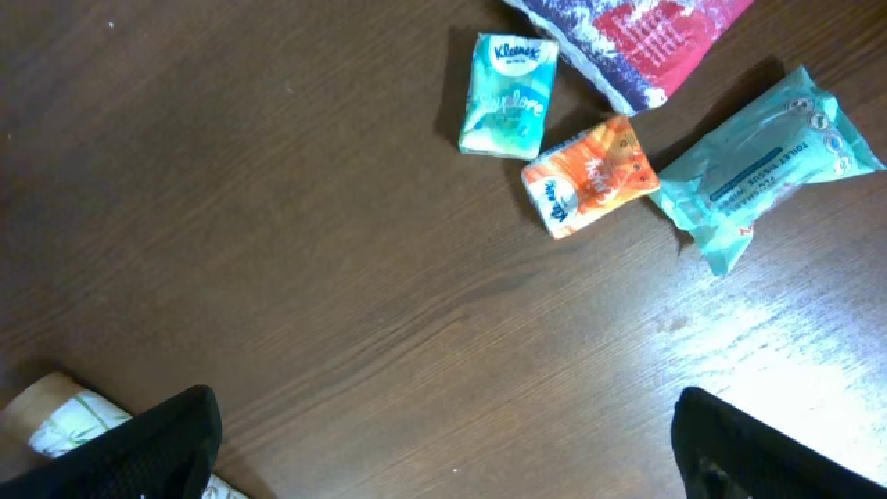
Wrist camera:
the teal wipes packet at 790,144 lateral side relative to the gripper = right
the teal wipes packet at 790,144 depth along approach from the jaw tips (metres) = 0.200
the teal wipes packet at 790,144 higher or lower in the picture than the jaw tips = higher
